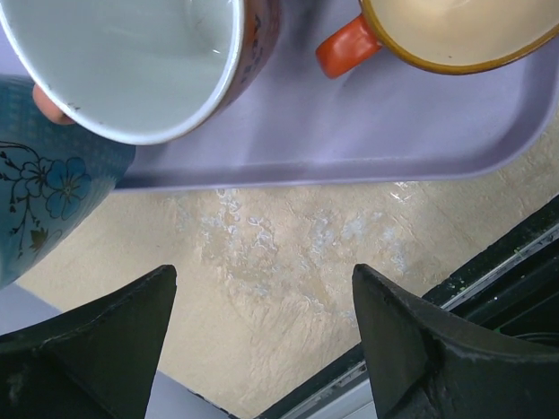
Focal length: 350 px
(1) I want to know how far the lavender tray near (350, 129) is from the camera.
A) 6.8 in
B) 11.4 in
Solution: A)
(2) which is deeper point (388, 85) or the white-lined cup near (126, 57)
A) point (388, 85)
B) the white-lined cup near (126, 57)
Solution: A)
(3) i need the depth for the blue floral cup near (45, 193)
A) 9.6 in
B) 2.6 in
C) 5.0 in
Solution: C)
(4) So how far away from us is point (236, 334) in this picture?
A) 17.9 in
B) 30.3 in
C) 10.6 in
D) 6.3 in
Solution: C)
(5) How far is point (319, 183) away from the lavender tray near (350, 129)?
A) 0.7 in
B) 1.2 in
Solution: B)
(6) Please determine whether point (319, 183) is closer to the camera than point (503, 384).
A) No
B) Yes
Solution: A)
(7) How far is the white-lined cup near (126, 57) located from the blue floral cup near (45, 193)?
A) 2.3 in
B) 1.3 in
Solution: A)
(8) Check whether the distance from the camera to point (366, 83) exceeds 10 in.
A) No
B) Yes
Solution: A)
